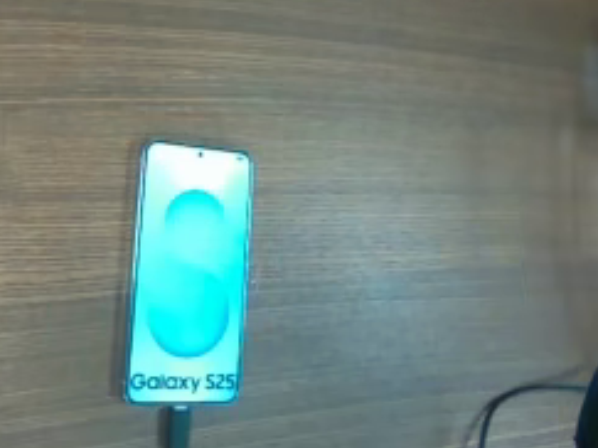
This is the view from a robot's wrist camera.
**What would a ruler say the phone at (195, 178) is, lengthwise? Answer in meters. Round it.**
0.14 metres.

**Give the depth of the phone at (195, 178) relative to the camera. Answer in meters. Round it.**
0.46 metres.

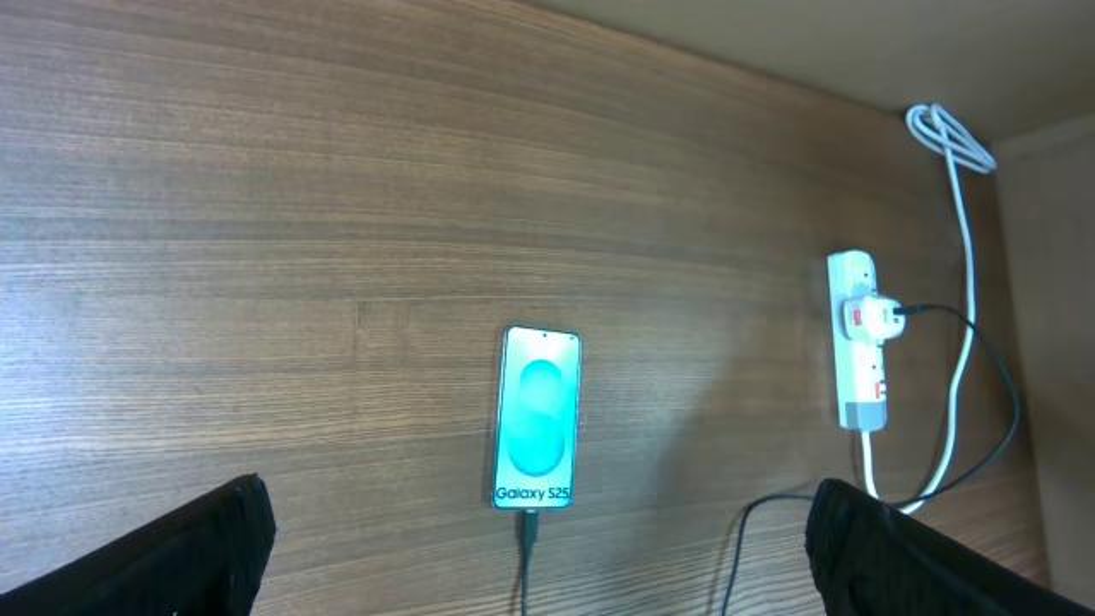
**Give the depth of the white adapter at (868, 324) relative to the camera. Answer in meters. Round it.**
0.59 metres.

